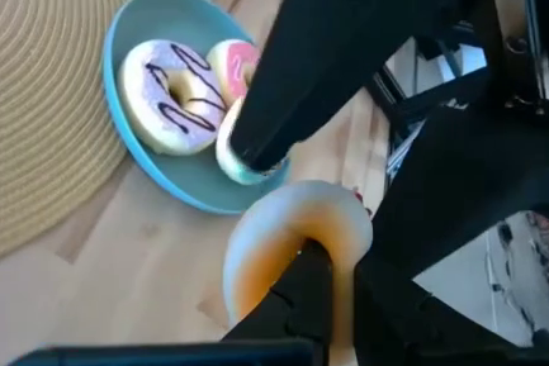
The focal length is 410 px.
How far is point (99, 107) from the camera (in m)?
0.266
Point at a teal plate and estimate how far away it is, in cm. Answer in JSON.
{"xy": [167, 14], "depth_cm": 32.5}
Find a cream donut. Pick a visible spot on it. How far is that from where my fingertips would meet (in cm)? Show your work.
Where the fingertips would meet: at (343, 259), depth ≈ 11.0 cm
Cream donut: at (173, 103), depth ≈ 27.8 cm
Ahead = object depth − fingertip depth = 27.8 − 11.0 = 16.8 cm
Right of the fingertips ≈ -10.0 cm
Down from the fingertips ≈ -7.7 cm
Distance = √(ahead² + right² + down²) = √(16.8² + (-10.0)² + (-7.7)²) = 21.0 cm
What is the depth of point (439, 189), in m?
0.120
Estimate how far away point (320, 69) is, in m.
0.071
